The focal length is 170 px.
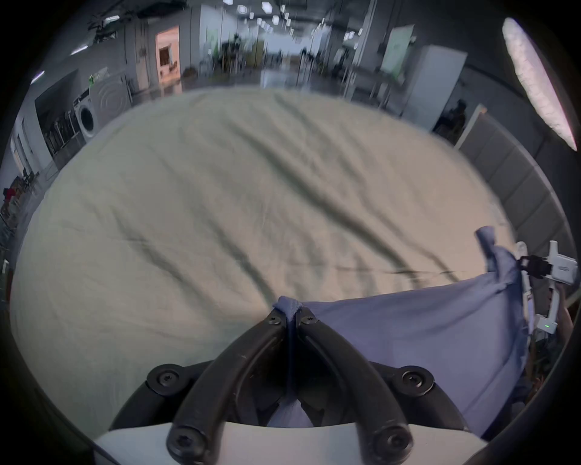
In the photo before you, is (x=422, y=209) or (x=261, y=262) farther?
(x=422, y=209)

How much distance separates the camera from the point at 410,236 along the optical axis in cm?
19.0

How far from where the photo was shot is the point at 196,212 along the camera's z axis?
6.63 inches

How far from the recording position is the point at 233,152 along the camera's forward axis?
0.759 feet

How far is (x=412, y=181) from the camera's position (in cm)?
26.3

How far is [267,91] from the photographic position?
483 millimetres

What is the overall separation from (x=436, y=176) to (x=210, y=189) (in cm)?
47.8

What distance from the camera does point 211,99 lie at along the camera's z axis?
0.41 metres

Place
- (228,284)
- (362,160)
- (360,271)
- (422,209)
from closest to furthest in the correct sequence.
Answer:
1. (228,284)
2. (360,271)
3. (422,209)
4. (362,160)

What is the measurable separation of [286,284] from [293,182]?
0.408 feet

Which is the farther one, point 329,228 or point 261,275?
point 329,228

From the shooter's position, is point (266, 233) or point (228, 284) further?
point (266, 233)

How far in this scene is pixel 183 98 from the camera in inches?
17.53

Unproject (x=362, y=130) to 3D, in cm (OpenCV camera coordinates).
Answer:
(17.7, -25.4, 35.4)

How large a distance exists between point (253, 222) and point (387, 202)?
182 millimetres

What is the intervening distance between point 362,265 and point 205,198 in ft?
0.61

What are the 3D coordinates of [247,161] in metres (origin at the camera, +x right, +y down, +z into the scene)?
(-0.061, -0.100, 0.222)

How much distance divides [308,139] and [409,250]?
0.786 ft

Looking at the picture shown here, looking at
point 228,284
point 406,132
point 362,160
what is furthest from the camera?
point 406,132

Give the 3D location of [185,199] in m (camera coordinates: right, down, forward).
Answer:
(-0.123, -0.039, 0.176)

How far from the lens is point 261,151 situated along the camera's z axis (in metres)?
0.24

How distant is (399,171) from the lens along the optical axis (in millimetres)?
272

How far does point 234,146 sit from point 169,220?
0.15 m
